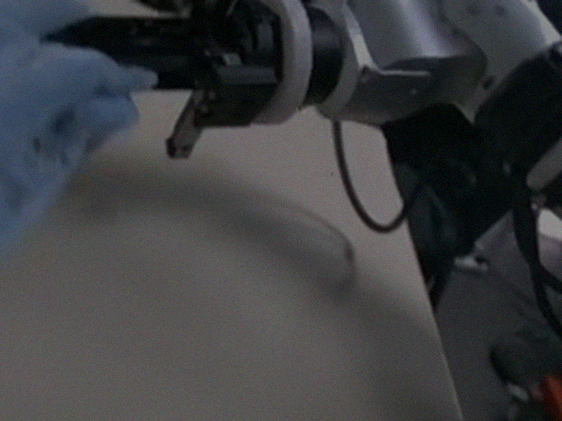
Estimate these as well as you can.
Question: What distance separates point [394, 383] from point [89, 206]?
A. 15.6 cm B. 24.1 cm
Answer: A

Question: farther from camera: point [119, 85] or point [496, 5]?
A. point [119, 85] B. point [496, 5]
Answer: B

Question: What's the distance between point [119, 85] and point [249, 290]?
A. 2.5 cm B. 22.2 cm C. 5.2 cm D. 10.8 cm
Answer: D

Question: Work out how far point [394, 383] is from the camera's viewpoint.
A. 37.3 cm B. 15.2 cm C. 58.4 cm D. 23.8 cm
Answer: A

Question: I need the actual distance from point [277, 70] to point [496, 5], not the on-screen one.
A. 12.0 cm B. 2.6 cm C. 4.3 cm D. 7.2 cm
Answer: A

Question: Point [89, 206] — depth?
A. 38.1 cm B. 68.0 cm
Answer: A

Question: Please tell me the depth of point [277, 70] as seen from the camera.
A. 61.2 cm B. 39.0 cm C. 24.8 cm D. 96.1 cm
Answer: B

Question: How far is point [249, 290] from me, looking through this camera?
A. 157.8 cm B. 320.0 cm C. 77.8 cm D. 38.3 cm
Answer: D

